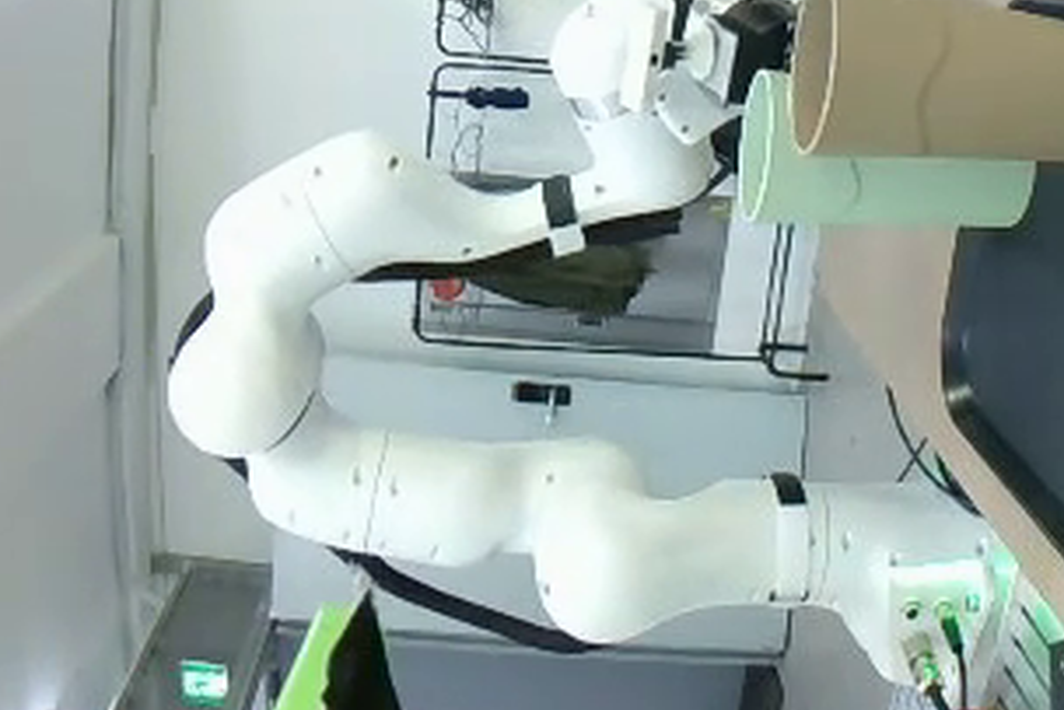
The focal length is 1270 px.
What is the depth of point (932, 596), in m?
1.037
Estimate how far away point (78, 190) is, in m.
3.760
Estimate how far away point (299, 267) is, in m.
0.894
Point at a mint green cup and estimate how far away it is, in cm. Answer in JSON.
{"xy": [789, 187], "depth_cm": 67.5}
